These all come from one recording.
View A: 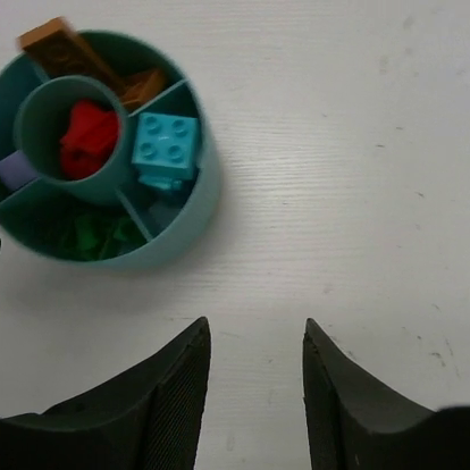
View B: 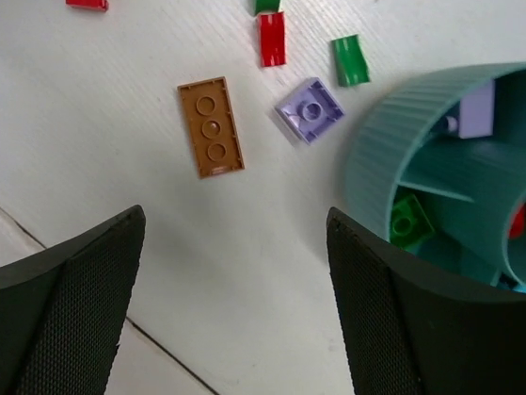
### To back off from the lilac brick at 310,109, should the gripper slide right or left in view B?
left

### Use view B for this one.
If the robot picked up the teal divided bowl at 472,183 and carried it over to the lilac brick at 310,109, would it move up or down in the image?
up

